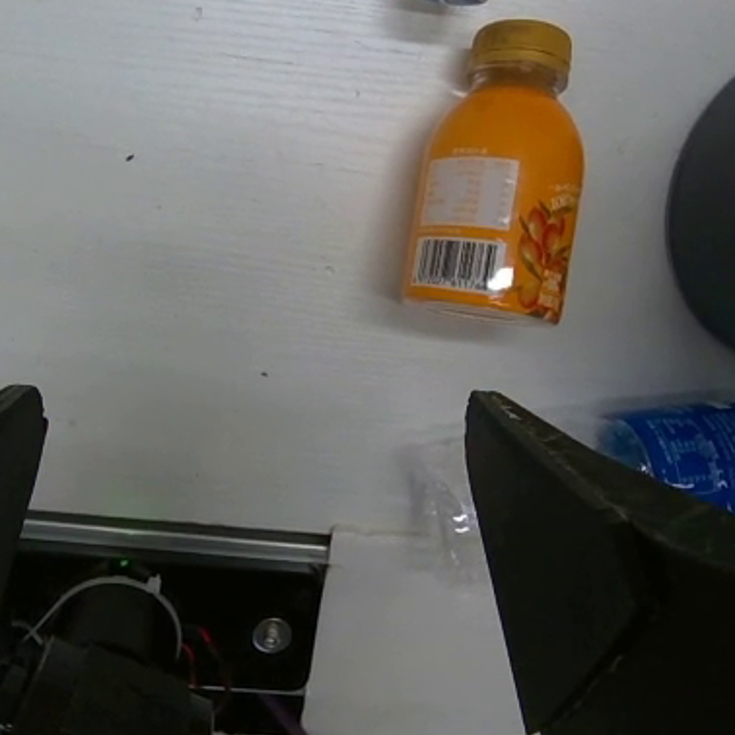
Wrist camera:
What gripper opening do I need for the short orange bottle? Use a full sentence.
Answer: Measured across, the short orange bottle comes to 5.9 cm.
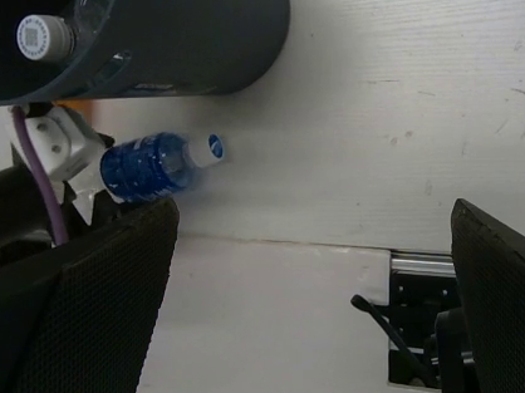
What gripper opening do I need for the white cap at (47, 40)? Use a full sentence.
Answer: Measured across, the white cap at (47, 40) comes to 3.6 cm.
